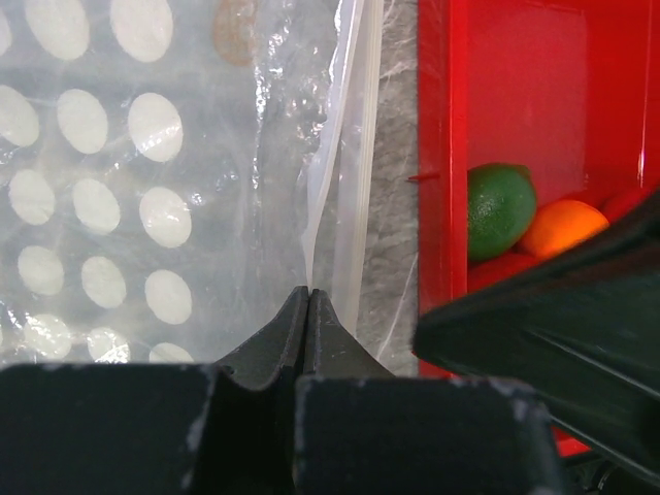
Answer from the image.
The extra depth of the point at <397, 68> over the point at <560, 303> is 8.3 inches.
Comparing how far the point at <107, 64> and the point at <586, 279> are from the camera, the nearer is the point at <586, 279>.
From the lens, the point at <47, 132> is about 10.2 inches away.
